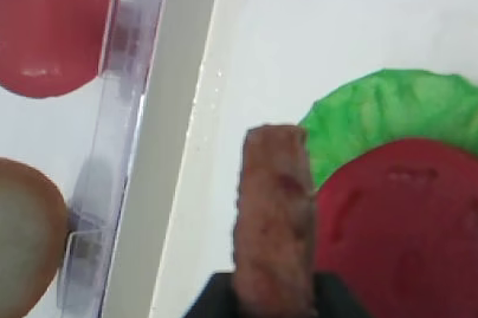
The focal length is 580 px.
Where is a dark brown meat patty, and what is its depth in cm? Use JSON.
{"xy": [275, 211], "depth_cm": 10.5}
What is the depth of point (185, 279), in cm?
28.0
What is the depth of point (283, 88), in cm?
24.6
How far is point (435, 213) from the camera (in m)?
0.181
